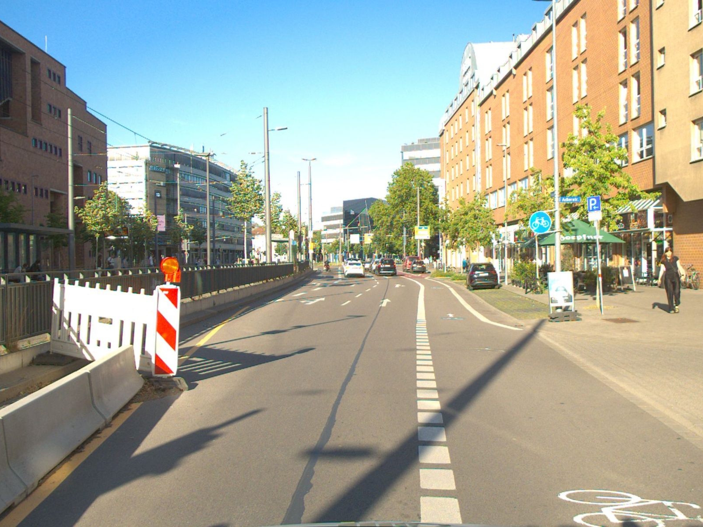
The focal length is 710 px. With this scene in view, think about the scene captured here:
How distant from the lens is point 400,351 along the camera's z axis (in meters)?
12.7

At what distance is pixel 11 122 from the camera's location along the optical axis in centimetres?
6536

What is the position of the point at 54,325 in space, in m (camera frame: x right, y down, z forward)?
(-4.05, 0.80, 9.71)

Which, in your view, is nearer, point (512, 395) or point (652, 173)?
point (512, 395)

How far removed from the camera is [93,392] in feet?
21.5

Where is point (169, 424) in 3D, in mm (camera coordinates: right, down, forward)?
(-1749, 1473, 6857)

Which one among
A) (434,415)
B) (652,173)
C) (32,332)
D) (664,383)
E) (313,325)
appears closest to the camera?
(434,415)

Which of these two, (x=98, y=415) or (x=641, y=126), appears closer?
(x=98, y=415)

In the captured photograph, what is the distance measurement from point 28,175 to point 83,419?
66.1 meters

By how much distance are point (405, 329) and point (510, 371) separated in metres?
6.63

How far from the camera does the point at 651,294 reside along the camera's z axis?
29.6 meters

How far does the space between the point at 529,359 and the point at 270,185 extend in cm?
3090

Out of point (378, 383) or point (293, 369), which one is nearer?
point (378, 383)

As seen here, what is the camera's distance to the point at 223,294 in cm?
2462

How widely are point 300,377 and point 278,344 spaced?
403 cm

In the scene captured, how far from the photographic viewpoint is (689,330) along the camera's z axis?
49.7 feet

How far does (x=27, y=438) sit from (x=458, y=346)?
9718mm

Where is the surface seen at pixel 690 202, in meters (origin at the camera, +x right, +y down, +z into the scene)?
(15.97, -2.75, 33.22)

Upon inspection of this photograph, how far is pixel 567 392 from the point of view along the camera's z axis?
866 centimetres

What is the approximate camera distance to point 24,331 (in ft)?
31.4

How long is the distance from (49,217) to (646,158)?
5600 cm

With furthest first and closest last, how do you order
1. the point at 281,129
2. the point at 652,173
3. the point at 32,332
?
1. the point at 281,129
2. the point at 652,173
3. the point at 32,332

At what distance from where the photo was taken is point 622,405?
25.9 feet
